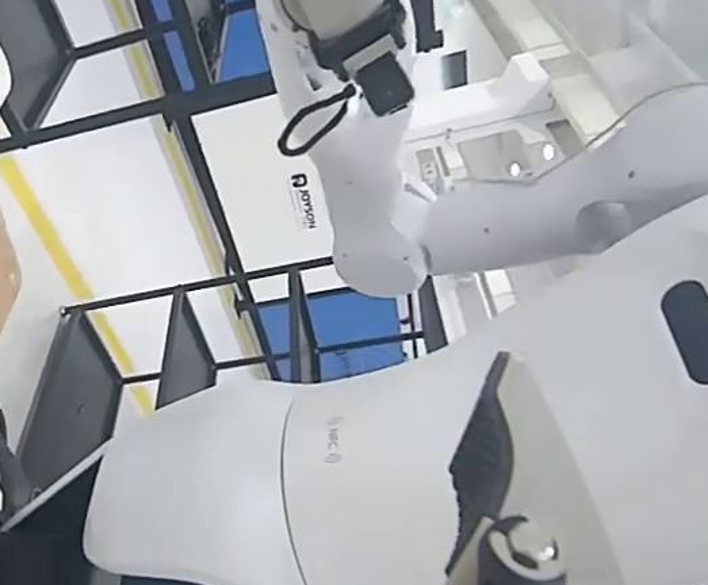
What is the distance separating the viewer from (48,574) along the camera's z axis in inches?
27.00

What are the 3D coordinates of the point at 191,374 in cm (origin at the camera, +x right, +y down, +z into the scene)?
(-44.8, 23.0, 178.7)

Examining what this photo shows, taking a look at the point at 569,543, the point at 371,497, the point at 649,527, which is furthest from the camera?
the point at 371,497

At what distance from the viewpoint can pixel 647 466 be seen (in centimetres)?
37.6

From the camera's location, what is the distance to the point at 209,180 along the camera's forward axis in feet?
11.913

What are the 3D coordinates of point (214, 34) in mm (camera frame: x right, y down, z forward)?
(-235, -446, 1119)

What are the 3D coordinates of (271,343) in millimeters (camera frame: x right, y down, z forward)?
(-546, 342, 4416)

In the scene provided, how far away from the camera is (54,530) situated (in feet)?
2.304

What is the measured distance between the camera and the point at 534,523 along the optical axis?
0.301ft

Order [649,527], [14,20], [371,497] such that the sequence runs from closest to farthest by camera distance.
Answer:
1. [649,527]
2. [371,497]
3. [14,20]

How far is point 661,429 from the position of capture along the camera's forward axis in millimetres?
379

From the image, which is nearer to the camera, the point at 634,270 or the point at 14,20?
the point at 634,270

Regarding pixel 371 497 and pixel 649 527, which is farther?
pixel 371 497

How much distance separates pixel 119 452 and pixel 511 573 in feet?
1.740

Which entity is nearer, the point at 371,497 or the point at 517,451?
the point at 517,451

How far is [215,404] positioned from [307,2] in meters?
0.315

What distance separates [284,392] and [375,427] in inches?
3.95

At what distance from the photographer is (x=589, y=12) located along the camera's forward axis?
6.134 metres

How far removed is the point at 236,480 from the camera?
0.474 m

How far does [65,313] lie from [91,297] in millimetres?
294

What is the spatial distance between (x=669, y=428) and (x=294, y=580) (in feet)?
0.809

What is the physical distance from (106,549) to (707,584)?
405 mm

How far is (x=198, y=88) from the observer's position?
40.89 inches
